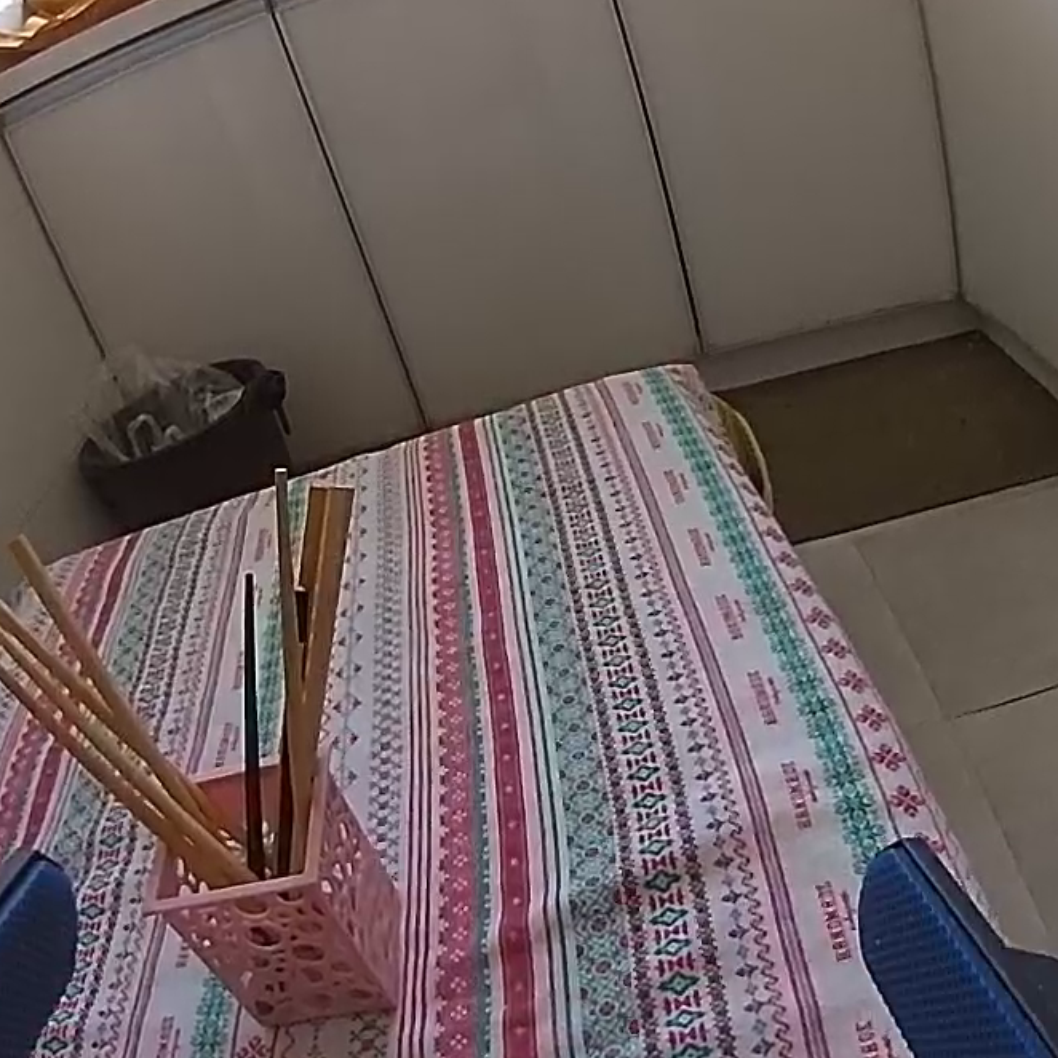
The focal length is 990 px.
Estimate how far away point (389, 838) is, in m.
0.495
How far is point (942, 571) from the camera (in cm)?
96.4
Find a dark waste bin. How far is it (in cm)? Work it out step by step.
Position in the image: (234, 457)
Edge pixels: (106, 505), (284, 397)
Size in pixels = √((284 - 106)² + (505 - 397)²) = 208 px
True size ≈ 25.9 cm
Depth = focal length × true size / size in pixels = 990 × 25.9 / 208 = 123.3 cm
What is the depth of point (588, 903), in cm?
41.9
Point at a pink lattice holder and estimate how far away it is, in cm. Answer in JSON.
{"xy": [306, 946], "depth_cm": 38.4}
